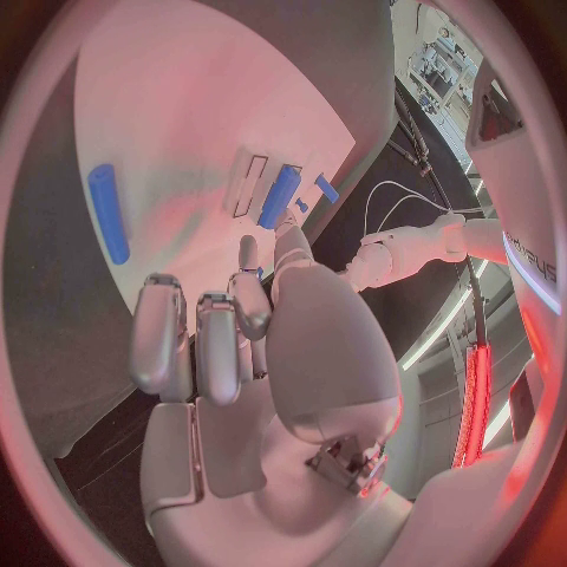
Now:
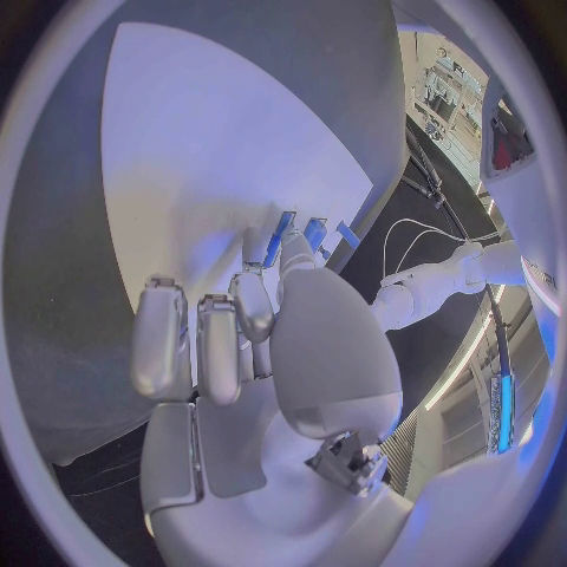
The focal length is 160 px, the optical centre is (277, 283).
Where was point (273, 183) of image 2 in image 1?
[244, 129]
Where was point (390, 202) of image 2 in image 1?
[374, 164]
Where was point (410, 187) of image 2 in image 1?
[396, 151]
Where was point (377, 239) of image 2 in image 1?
[359, 199]
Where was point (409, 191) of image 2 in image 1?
[395, 156]
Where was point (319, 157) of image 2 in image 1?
[294, 105]
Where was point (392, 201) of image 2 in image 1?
[377, 163]
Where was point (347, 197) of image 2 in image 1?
[327, 151]
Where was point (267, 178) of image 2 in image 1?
[238, 124]
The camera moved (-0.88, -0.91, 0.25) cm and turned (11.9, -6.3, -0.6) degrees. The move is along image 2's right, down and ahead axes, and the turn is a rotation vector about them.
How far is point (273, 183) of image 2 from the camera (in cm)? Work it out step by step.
In image 1: (244, 129)
Lens distortion: too large to triangulate
Depth by eye ≈ 11.2 cm
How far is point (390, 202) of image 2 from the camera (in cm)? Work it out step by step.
In image 1: (374, 164)
Lens distortion: too large to triangulate
Depth by eye ≈ 58.3 cm
